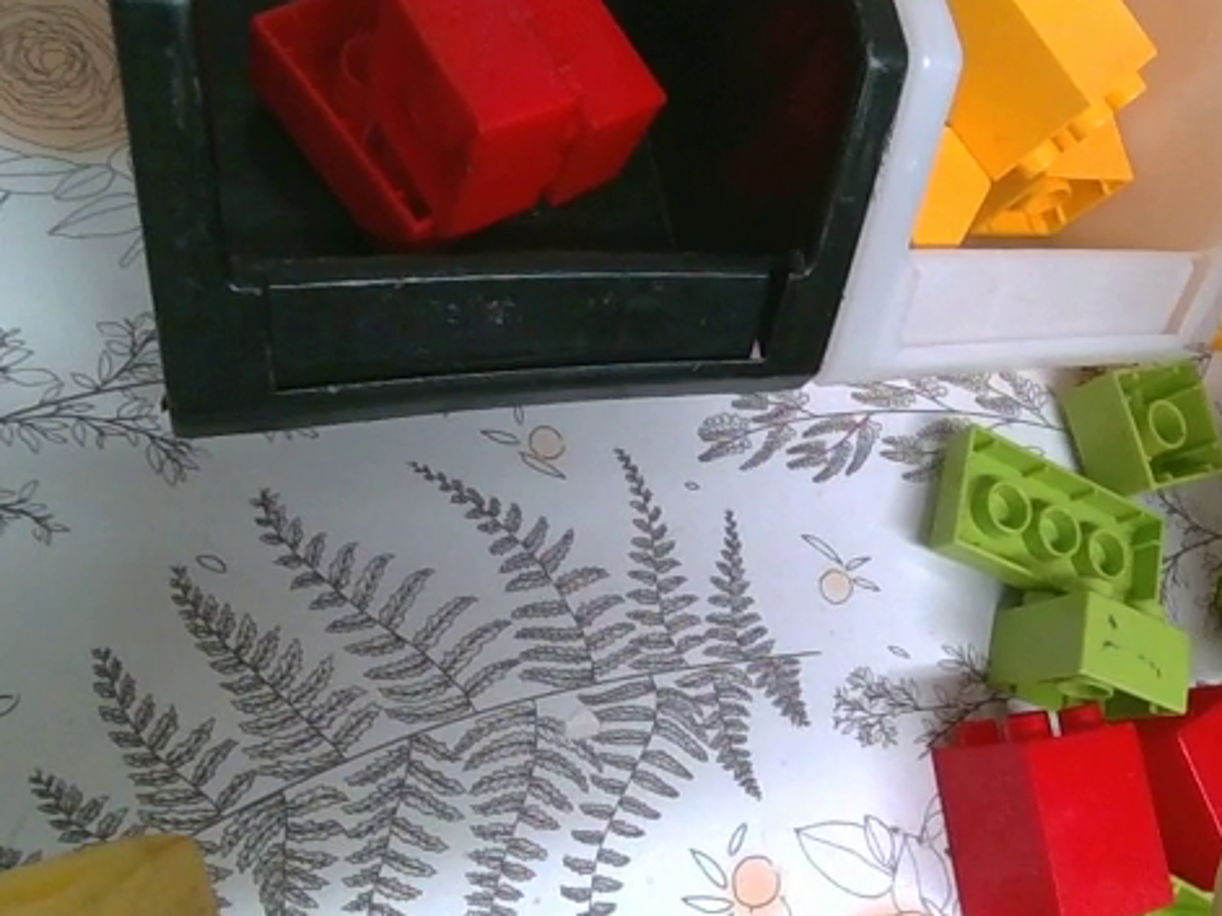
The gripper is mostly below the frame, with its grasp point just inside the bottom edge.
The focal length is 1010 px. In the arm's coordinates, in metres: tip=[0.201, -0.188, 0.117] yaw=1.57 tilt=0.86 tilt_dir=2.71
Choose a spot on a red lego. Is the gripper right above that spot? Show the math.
Red lego: at (1057, 847)
Going straight down, the gripper lands at: (461, 854)
Offset right in the picture ≈ 0.111 m
Offset up in the picture ≈ 0.000 m
Picture right, in the arm's axes = (cos(yaw), sin(yaw)) = (cos(1.57), sin(1.57)) = (0.001, 1.000)
Picture up, in the arm's axes = (-sin(yaw), cos(yaw)) = (-1.000, 0.001)
Move = offset right × picture right + offset up × picture up = 0.111 × (0.001, 1.000) + 0.000 × (-1.000, 0.001) = (0.000, 0.111) m
New position = tip + move = (0.201, -0.188) + (0.000, 0.111) = (0.201, -0.077) m
Length of the move = √(0.000² + 0.111²) = 0.111 m
Lined up (within 0.02 m)? 0.111 ≥ 0.02, so no
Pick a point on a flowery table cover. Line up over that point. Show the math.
Flowery table cover: at (538, 712)
Going straight down, the gripper lands at: (461, 854)
Offset right in the picture ≈ 0.013 m
Offset up in the picture ≈ 0.026 m
Picture right, in the arm's axes = (cos(yaw), sin(yaw)) = (cos(1.57), sin(1.57)) = (0.001, 1.000)
Picture up, in the arm's axes = (-sin(yaw), cos(yaw)) = (-1.000, 0.001)
Move = offset right × picture right + offset up × picture up = 0.013 × (0.001, 1.000) + 0.026 × (-1.000, 0.001) = (-0.026, 0.013) m
New position = tip + move = (0.201, -0.188) + (-0.026, 0.013) = (0.175, -0.175) m
Length of the move = √((-0.026)² + 0.013²) = 0.029 m
Lined up already (within 0.02 m)? 0.029 ≥ 0.02, so no
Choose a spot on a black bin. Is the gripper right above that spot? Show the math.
Black bin: at (694, 276)
Going straight down, the gripper lands at: (461, 854)
Offset right in the picture ≈ 0.026 m
Offset up in the picture ≈ 0.100 m
Picture right, in the arm's axes = (cos(yaw), sin(yaw)) = (cos(1.57), sin(1.57)) = (0.001, 1.000)
Picture up, in the arm's axes = (-sin(yaw), cos(yaw)) = (-1.000, 0.001)
Move = offset right × picture right + offset up × picture up = 0.026 × (0.001, 1.000) + 0.100 × (-1.000, 0.001) = (-0.100, 0.026) m
New position = tip + move = (0.201, -0.188) + (-0.100, 0.026) = (0.101, -0.162) m
Length of the move = √((-0.100)² + 0.026²) = 0.103 m
Lined up (within 0.02 m)? 0.103 ≥ 0.02, so no
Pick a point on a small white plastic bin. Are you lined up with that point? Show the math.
Small white plastic bin: at (1132, 284)
Going straight down, the gripper lands at: (461, 854)
Offset right in the picture ≈ 0.140 m
Offset up in the picture ≈ 0.125 m
Picture right, in the arm's axes = (cos(yaw), sin(yaw)) = (cos(1.57), sin(1.57)) = (0.001, 1.000)
Picture up, in the arm's axes = (-sin(yaw), cos(yaw)) = (-1.000, 0.001)
Move = offset right × picture right + offset up × picture up = 0.140 × (0.001, 1.000) + 0.125 × (-1.000, 0.001) = (-0.125, 0.140) m
New position = tip + move = (0.201, -0.188) + (-0.125, 0.140) = (0.076, -0.048) m
Length of the move = √((-0.125)² + 0.140²) = 0.188 m
Lined up (within 0.02 m)? 0.188 ≥ 0.02, so no
